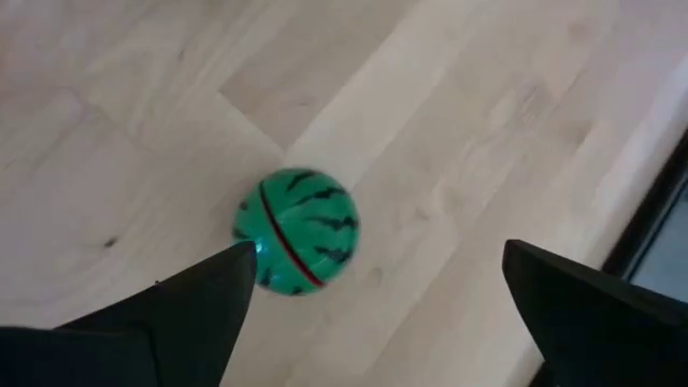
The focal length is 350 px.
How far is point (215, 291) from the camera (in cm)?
7.9
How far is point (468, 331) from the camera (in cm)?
27.5
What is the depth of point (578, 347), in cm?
7.6
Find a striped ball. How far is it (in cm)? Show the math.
Position in the image: (297, 216)
Edge pixels: (271, 174), (325, 283)
Size in the image = √((325 − 271)² + (283 − 174)²) = 122 px
Physical size ≈ 5.6 cm
Depth = focal length × physical size / size in the image = 350 × 5.6 / 122 = 16.1 cm
